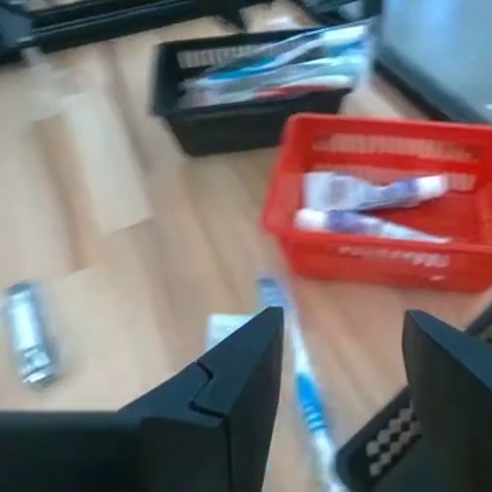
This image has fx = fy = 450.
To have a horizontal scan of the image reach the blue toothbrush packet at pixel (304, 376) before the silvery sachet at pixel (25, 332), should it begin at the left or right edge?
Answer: Right
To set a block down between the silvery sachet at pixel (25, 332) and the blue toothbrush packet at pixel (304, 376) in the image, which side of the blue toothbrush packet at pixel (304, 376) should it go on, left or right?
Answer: Left
